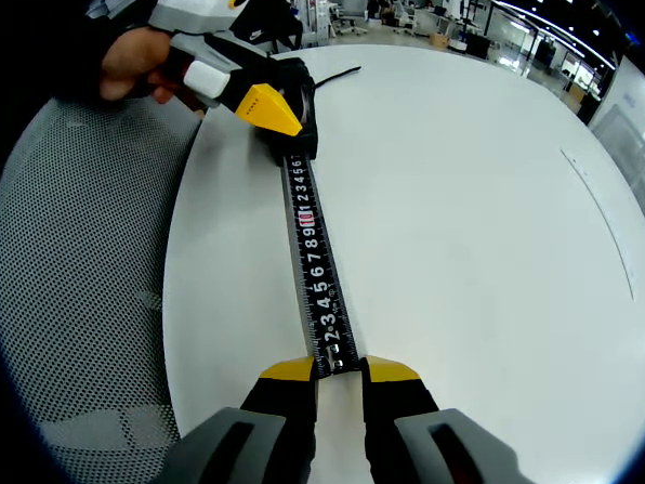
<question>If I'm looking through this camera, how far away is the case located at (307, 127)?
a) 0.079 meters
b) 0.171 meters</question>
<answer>b</answer>
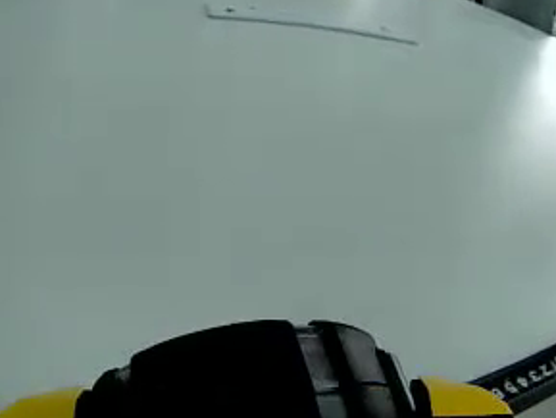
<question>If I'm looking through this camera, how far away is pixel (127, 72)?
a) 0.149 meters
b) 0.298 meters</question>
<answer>b</answer>
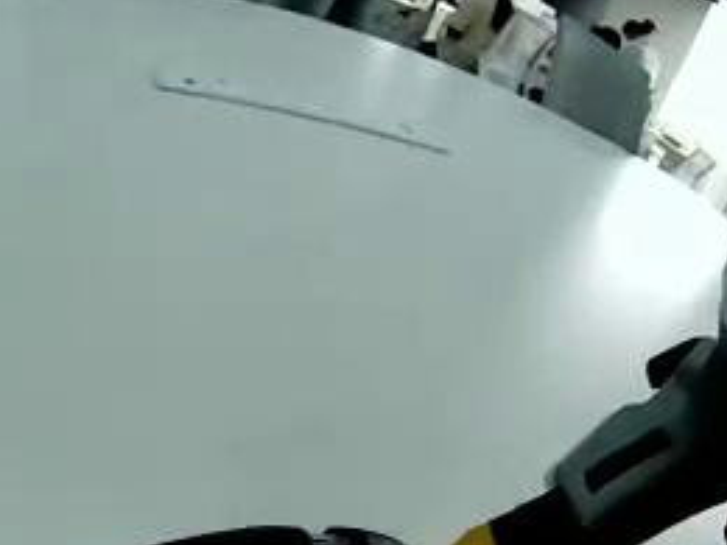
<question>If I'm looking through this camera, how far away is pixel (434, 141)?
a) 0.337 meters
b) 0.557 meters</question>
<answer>b</answer>
